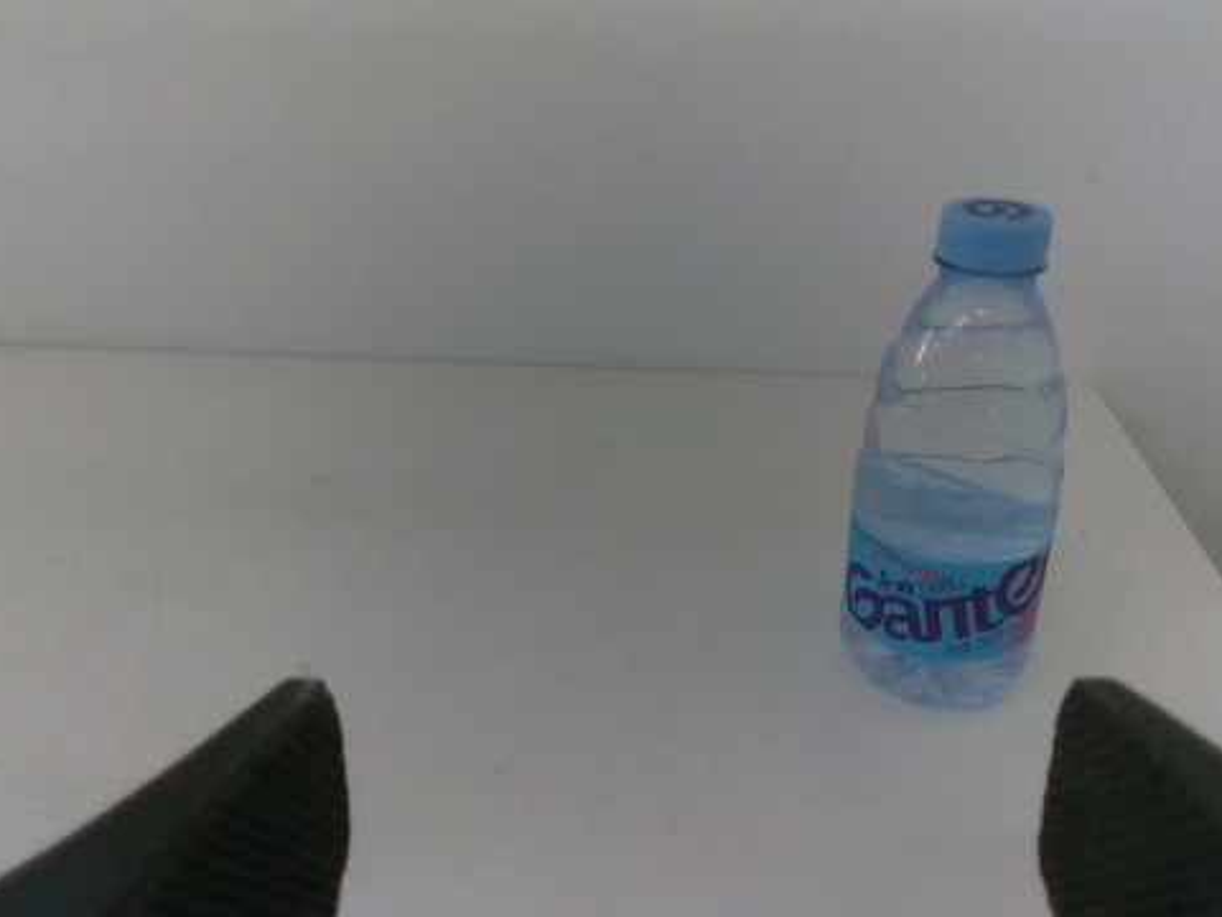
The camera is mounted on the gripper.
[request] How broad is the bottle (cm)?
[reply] 6.2
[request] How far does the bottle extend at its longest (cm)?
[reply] 16.4
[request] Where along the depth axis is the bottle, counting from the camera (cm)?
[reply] 35.3
